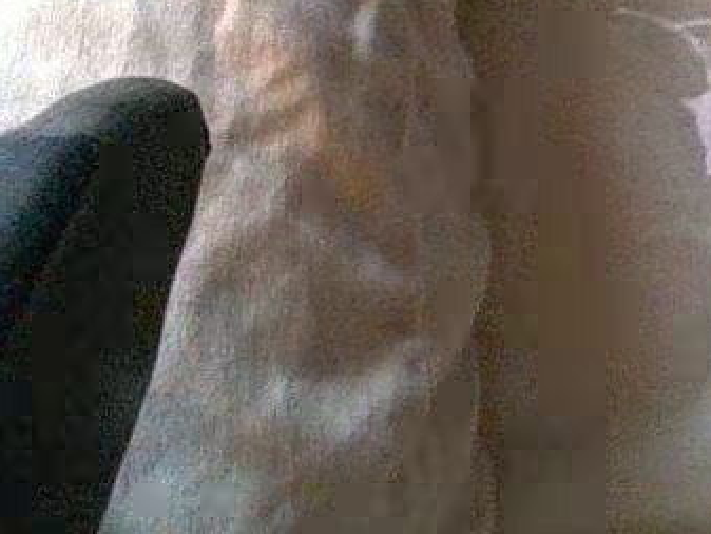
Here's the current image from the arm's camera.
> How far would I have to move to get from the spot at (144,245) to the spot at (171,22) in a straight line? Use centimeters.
Approximately 6.7 cm.
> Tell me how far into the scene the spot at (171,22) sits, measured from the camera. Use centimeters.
Approximately 14.3 cm.
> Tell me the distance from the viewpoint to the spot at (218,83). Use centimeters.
Approximately 14.3 cm.
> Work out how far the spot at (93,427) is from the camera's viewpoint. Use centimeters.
Approximately 7.9 cm.
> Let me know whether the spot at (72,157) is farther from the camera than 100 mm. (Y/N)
N.
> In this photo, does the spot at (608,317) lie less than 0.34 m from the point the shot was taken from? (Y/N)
Y.
